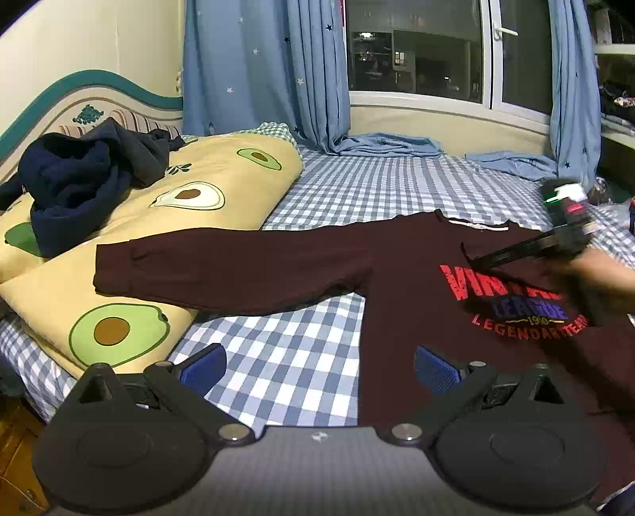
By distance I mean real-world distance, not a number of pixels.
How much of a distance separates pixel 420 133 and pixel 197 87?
1.25 meters

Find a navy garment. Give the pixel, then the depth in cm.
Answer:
(79,179), 38.0 cm

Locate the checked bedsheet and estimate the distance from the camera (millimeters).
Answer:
(302, 357), 348 millimeters

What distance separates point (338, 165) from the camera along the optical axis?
1.14m

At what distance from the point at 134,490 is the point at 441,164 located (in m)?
1.38

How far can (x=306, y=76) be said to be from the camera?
3.735ft

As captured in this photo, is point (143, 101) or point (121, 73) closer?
point (121, 73)

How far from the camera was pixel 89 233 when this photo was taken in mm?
415

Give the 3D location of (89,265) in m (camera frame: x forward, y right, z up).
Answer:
(0.337, -0.343, 0.014)

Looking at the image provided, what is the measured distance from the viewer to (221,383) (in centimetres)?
31.3

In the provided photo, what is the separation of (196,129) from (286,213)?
1.15 meters

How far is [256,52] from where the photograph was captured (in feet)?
3.76

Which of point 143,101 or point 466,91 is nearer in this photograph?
point 143,101

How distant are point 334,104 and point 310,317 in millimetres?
1163

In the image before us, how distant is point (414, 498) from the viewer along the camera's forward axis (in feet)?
0.13

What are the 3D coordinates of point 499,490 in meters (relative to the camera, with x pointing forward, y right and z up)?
(0.035, 0.033, -0.039)

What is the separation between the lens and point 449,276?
1.542ft

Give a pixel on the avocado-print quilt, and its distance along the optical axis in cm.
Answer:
[191,191], 52.5 cm

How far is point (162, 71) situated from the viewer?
1093 millimetres

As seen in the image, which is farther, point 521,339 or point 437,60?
point 437,60
